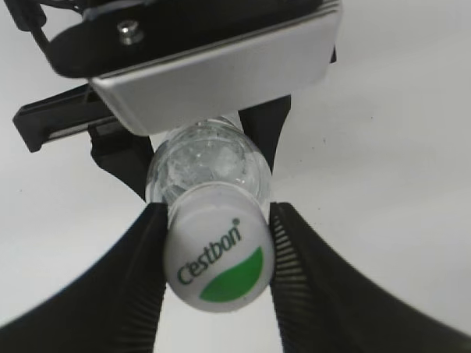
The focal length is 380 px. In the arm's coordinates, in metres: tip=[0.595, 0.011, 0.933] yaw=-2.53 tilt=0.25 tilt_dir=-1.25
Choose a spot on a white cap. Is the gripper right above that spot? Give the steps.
White cap: pixel (217, 248)
Spot straight below the gripper: (220, 232)
Gap right in the picture ≈ -0.002 m
Gap up in the picture ≈ 0.005 m, after correcting for the viewing angle (in raw pixels, the point is below the landing spot)
Picture right, in the arm's axes = (cos(yaw), sin(yaw)) = (cos(-2.53), sin(-2.53)) = (-0.819, -0.574)
Picture up, in the arm's axes = (-sin(yaw), cos(yaw)) = (0.574, -0.819)
Move = gap right * picture right + gap up * picture up = -0.002 * (-0.819, -0.574) + 0.005 * (0.574, -0.819) = (0.005, -0.003) m
New position = tip + move = (0.595, 0.011) + (0.005, -0.003) = (0.600, 0.008) m
Length of the move = sqrt(0.005^2 + (-0.003)^2) = 0.006 m
Lined up (within 0.02 m)? 0.006 < 0.02, so yes
